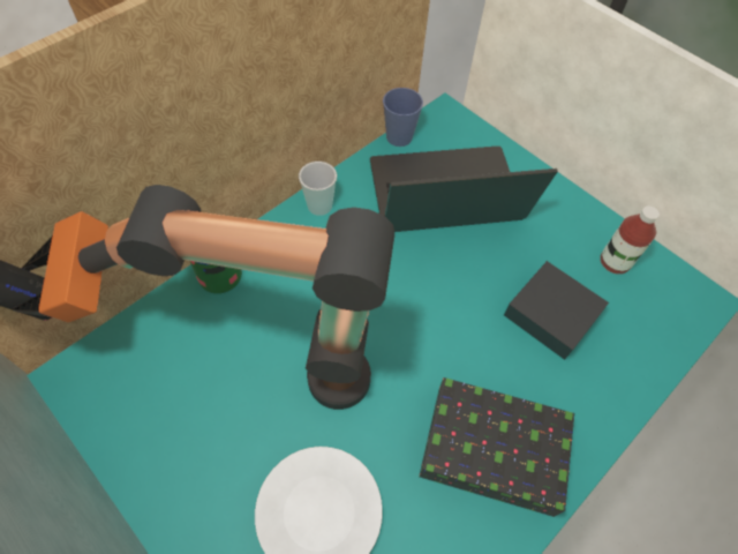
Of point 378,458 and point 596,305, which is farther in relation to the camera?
point 596,305

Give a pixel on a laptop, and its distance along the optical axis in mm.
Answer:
[454, 193], 1095 mm

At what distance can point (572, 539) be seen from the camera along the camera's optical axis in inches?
62.70

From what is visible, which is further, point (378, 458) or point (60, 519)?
point (378, 458)

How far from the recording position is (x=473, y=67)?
1.491m

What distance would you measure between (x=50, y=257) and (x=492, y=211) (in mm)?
814

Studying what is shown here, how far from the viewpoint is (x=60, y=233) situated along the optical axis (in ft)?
2.867

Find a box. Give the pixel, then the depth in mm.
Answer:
(499,447), 938 mm

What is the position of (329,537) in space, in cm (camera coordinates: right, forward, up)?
(-6.3, 91.2, -41.2)

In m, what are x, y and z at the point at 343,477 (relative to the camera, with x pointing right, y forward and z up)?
(-0.043, 0.956, -0.333)

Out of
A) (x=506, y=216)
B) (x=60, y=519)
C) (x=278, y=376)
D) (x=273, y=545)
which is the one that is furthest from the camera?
(x=506, y=216)

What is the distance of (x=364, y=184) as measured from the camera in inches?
50.99

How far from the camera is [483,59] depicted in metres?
1.448

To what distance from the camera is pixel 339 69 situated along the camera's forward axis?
126.0 centimetres

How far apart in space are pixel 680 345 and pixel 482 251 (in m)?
0.420

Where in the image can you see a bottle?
(630,241)

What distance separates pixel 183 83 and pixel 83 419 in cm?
60.7

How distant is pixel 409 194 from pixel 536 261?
32.4 centimetres

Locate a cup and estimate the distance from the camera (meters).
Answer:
[401,124], 1.282 meters

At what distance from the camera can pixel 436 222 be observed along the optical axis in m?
1.206

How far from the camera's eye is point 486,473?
3.003 ft
